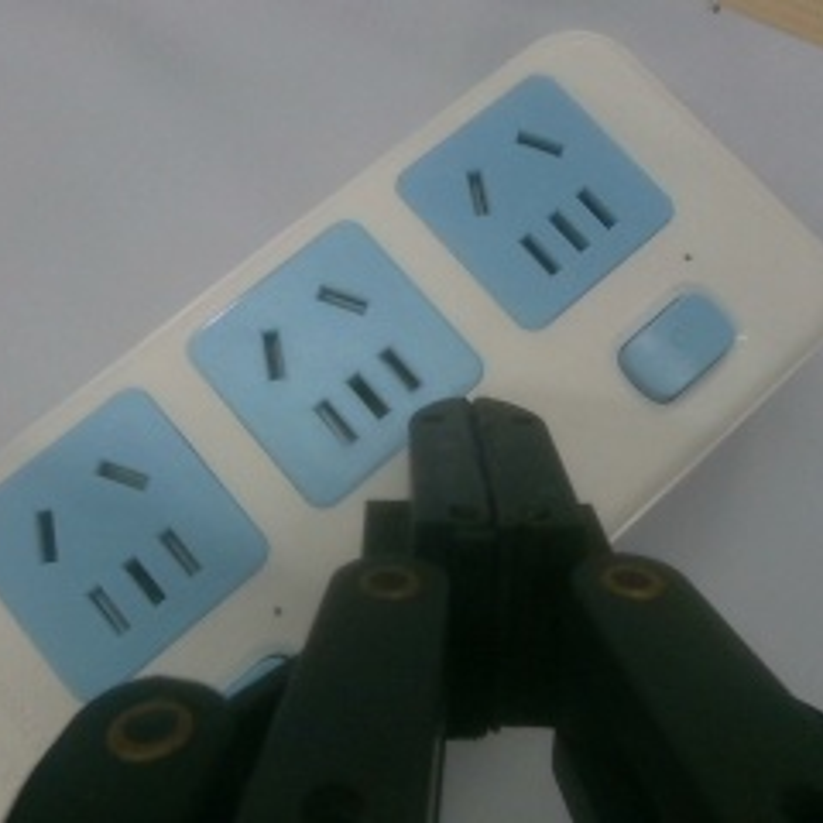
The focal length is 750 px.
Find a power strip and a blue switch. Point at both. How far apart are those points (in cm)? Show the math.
Power strip: at (365, 344), depth ≈ 11.5 cm
Blue switch: at (677, 344), depth ≈ 11.6 cm
Difference in the image plane ≈ 4.8 cm
Depth difference = 11.6 − 11.5 = 0.1 cm
Straight-line distance = √(difference in the image plane² + depth difference²) = √(4.8² + 0.1²) = 4.8 cm
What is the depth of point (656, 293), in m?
0.118
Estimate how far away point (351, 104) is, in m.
0.156
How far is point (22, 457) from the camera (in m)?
0.110
